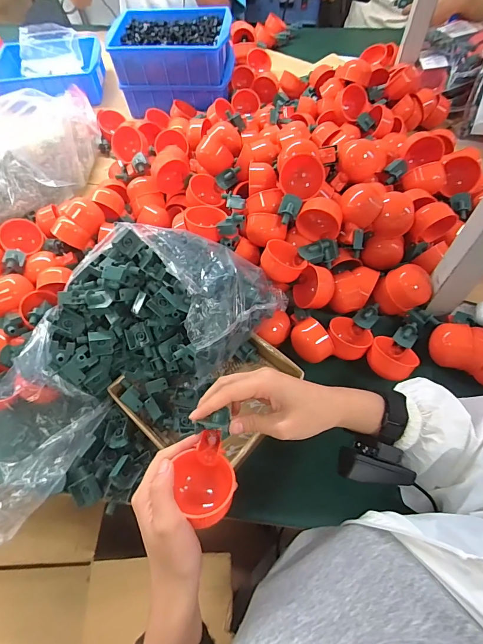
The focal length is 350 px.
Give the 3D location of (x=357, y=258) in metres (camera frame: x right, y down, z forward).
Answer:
(0.176, -0.097, 0.540)

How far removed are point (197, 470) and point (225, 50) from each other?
2.859 feet

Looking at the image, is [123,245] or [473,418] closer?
[473,418]

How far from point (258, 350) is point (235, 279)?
0.385ft

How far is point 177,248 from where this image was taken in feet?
1.46

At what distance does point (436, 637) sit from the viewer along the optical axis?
20.9cm

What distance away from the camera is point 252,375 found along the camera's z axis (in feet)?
1.09

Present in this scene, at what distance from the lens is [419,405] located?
36.1cm

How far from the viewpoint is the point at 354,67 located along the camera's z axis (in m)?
0.72

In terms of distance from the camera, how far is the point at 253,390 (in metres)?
0.33

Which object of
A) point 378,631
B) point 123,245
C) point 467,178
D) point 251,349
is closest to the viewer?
point 378,631

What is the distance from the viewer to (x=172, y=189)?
2.115ft

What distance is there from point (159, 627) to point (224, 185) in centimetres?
56.5

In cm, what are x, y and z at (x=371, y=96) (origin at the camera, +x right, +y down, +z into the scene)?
(27.5, -47.6, 74.6)

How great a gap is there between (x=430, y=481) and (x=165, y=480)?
0.28 m

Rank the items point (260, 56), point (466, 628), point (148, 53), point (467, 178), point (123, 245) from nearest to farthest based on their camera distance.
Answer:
1. point (466, 628)
2. point (123, 245)
3. point (467, 178)
4. point (148, 53)
5. point (260, 56)

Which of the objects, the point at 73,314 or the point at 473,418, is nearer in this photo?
the point at 473,418

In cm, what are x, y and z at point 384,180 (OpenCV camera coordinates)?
(23.6, -23.3, 58.3)

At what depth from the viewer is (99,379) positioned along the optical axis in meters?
0.47

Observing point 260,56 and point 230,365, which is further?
point 260,56

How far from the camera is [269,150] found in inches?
23.90

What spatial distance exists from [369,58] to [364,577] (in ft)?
3.44

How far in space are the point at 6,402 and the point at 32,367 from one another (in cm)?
5.0
